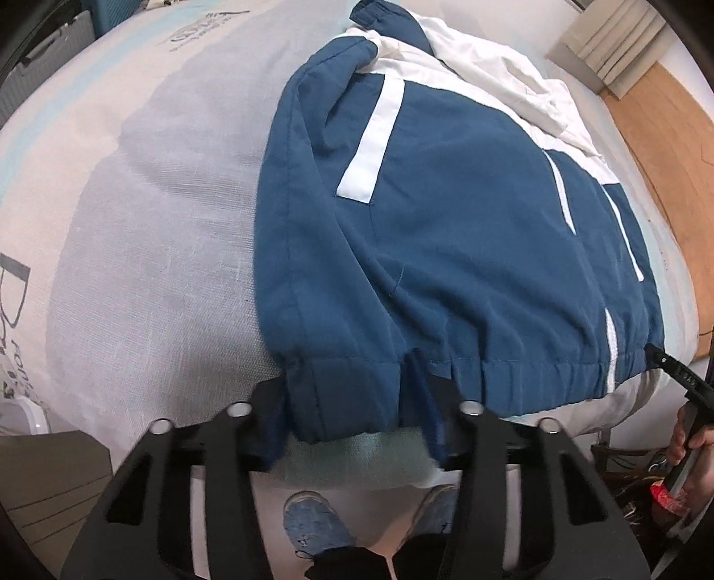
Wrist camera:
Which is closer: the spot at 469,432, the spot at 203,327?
the spot at 469,432
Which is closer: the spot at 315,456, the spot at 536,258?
the spot at 315,456
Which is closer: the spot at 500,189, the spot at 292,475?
the spot at 292,475
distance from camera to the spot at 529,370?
12.4 centimetres
